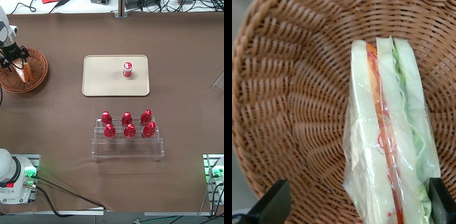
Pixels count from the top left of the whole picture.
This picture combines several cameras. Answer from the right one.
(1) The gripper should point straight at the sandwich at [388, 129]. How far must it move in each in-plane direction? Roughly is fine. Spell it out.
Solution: Right by two centimetres; up by three centimetres
